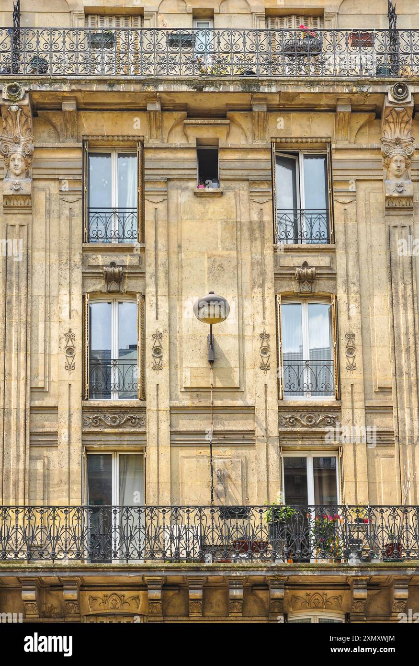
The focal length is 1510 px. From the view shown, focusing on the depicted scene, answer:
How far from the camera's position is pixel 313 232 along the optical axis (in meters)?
29.5

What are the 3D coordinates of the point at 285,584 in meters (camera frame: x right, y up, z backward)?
(1.34, -4.41, -26.52)

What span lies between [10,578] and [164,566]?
8.79ft

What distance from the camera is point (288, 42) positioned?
3045 cm

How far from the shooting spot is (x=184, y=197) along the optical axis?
29312 millimetres

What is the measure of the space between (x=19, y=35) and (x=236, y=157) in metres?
5.01

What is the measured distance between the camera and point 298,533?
26.7 meters

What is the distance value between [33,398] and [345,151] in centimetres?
781

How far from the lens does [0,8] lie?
1204 inches

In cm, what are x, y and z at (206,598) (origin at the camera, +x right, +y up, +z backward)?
(-6, -470, -2673)

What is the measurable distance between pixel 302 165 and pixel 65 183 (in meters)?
4.69

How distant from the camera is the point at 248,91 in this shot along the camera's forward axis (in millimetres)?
29266

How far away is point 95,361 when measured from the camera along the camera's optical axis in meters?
28.5

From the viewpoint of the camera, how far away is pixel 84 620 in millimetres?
26812

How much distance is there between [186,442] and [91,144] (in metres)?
6.28

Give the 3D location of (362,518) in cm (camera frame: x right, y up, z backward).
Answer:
(274, -332, -2706)

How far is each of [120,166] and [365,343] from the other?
597 cm

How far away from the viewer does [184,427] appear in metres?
28.0
